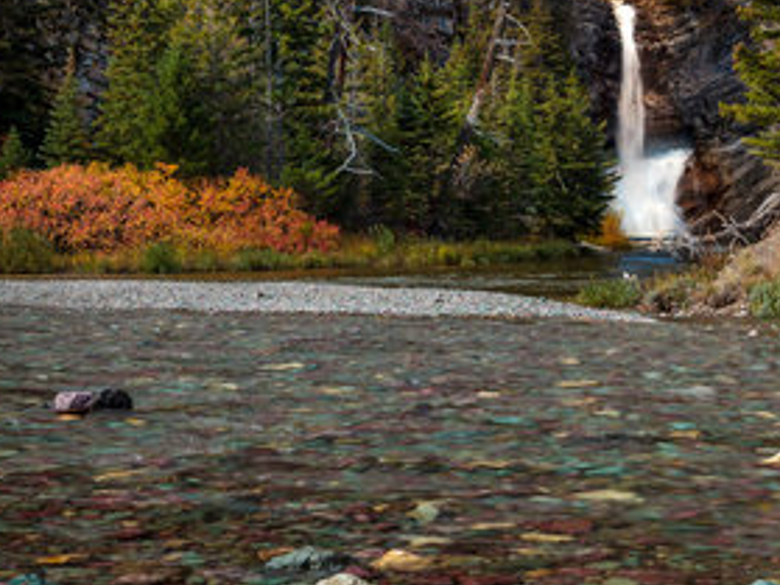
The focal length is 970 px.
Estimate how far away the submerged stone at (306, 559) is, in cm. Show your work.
Opposite edges: (264, 563), (339, 558)
Physical span ~ 29.6 cm
Span in pixels = sqrt((339 - 264)**2 + (563 - 558)**2) = 75 px
Depth = focal length * physical span / span in pixels = 970 * 29.6 / 75 = 382.8 cm
